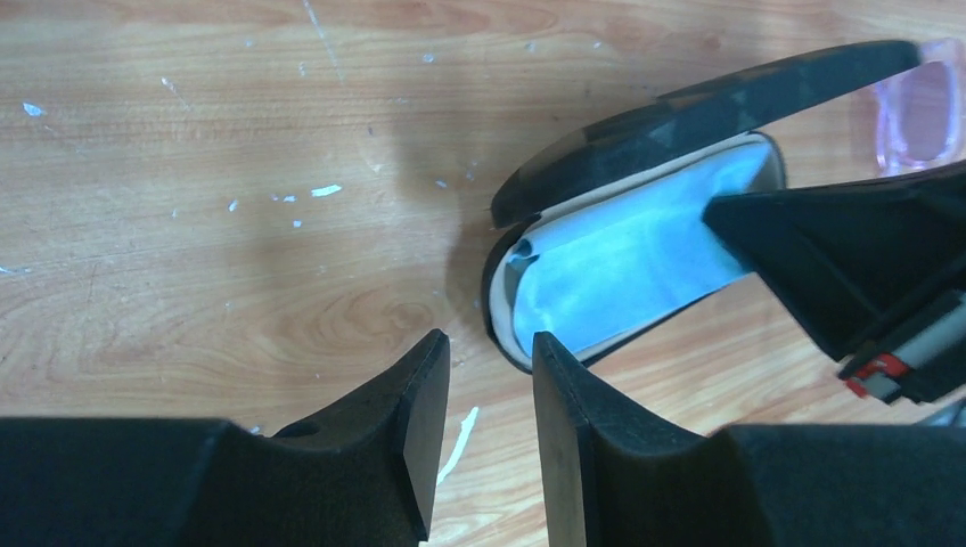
In the direction the gripper is pointing, how far off is the lid at pixel (695, 116)? [centimeters] Format: JSON
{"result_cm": 2.9}
Is the robot's tool lined up with the light blue cloth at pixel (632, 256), allowing 5 centimeters of error? Format: JSON
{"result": false}
Where along the depth axis is the light blue cloth, counting from the camera? [centimeters] Format: JSON
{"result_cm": 20.6}
Which way, and how far, should the hand shift sideways to be centered on the lid at pixel (695, 116)? [centimeters] Format: JSON Count right as positive.
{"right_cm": 5.1}
